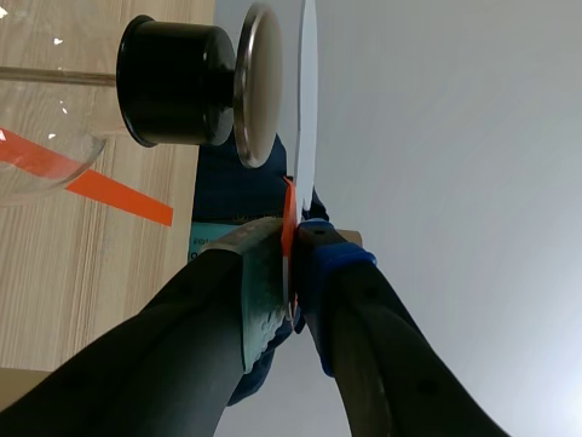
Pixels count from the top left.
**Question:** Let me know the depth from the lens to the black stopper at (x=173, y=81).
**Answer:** 0.138 m

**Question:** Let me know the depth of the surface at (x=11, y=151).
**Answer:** 0.268 m

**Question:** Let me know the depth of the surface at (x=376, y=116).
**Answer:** 1.025 m

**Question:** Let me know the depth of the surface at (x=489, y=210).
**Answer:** 1.093 m

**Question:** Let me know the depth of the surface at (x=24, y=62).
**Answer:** 0.275 m

